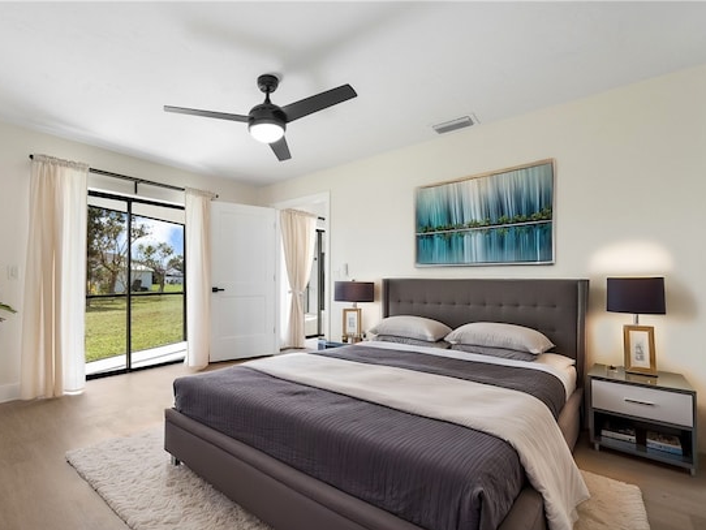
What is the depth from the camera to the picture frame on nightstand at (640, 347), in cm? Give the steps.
Edge pixels: (639, 325), (640, 374)
Physical size across the view: about 34.5 cm
Size in the image = sqrt((640 - 639)^2 + (374 - 325)^2) = 49 px
Focal length: about 370 px
Depth = focal length * physical size / size in the image = 370 * 34.5 / 49 = 260.5 cm
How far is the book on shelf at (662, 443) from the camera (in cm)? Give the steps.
Edge pixels: (646, 438), (682, 446)
Physical size across the view: about 23.5 cm
Size in the image = sqrt((682 - 646)^2 + (446 - 438)^2) = 37 px
Depth = focal length * physical size / size in the image = 370 * 23.5 / 37 = 235.0 cm
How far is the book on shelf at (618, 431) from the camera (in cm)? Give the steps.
Edge pixels: (601, 430), (636, 437)
Physical size across the view: about 24.0 cm
Size in the image = sqrt((636 - 601)^2 + (437 - 430)^2) = 36 px
Depth = focal length * physical size / size in the image = 370 * 24.0 / 36 = 246.7 cm
